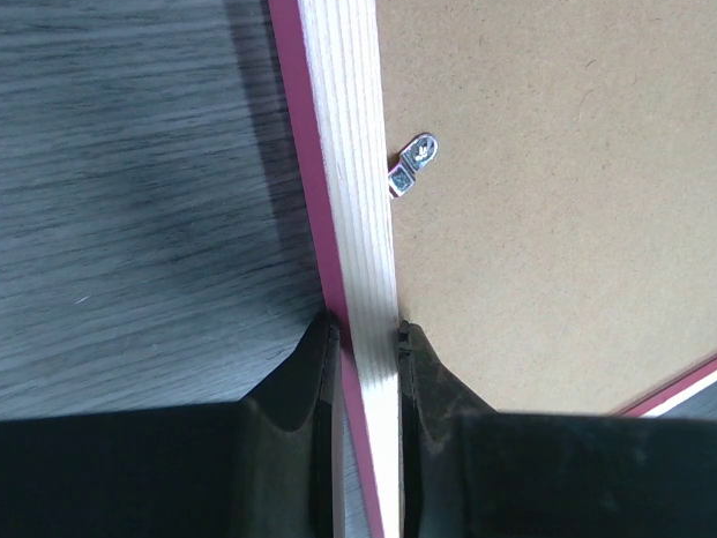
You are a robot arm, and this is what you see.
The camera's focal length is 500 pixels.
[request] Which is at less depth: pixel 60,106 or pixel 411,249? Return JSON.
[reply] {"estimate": "pixel 60,106"}
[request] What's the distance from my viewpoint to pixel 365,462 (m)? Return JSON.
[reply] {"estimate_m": 0.191}
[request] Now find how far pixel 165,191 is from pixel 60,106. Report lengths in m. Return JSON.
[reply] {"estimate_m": 0.025}
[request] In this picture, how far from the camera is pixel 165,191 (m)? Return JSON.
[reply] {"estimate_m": 0.111}
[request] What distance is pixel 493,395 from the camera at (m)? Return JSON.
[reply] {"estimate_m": 0.206}
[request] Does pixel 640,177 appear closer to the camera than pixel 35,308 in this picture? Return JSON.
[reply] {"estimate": false}
